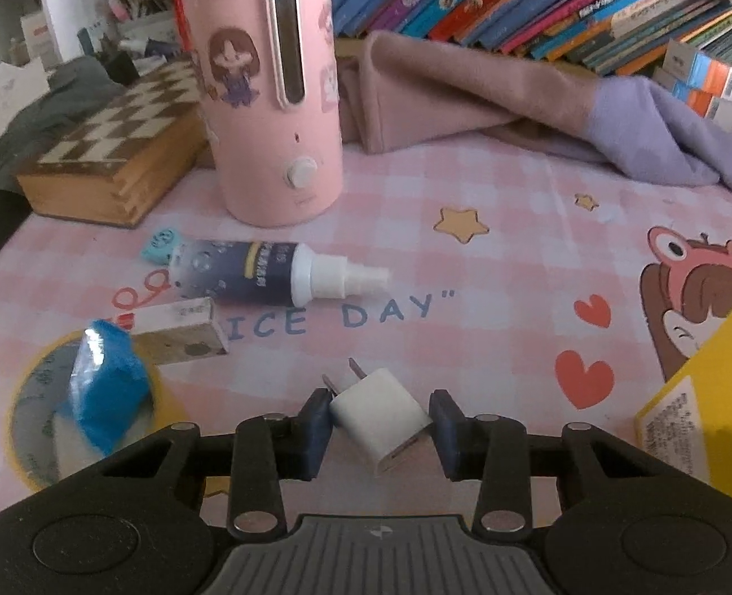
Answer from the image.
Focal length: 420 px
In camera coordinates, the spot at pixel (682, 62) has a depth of 0.297 meters.
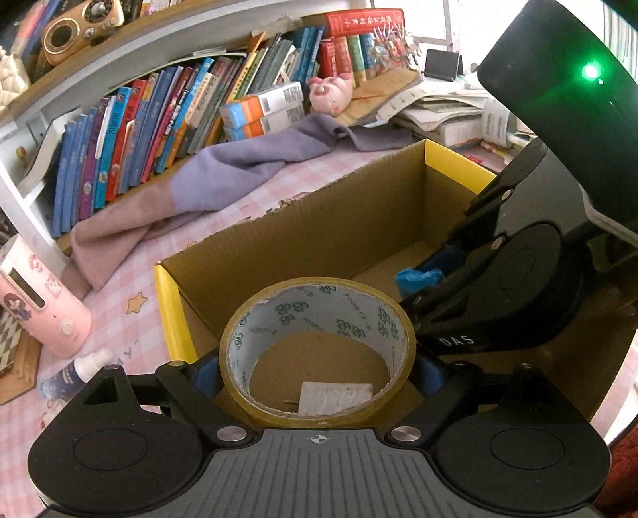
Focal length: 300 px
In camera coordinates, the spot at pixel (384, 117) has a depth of 0.442 meters.
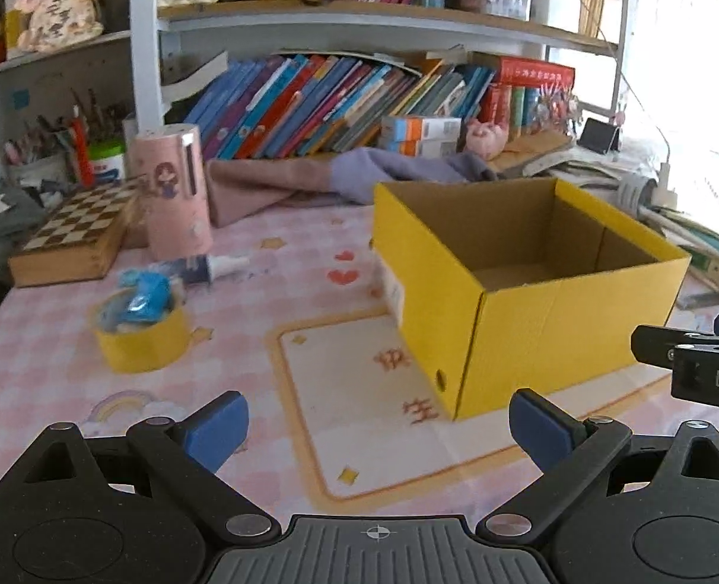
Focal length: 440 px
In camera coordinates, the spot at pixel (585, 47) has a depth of 0.782 meters.
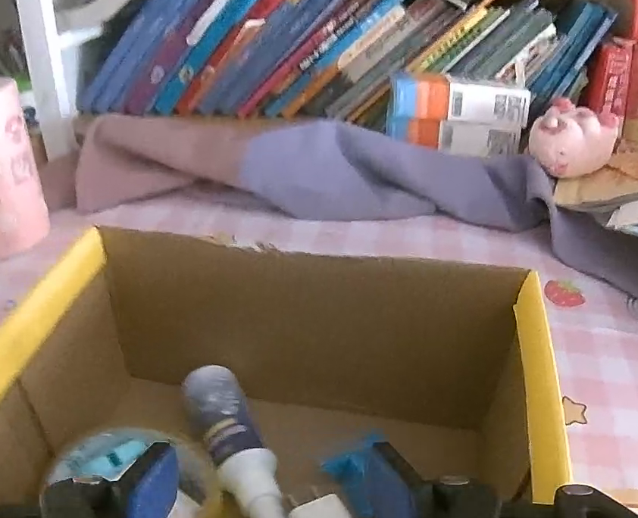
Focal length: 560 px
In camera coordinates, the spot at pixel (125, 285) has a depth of 0.319 meters.
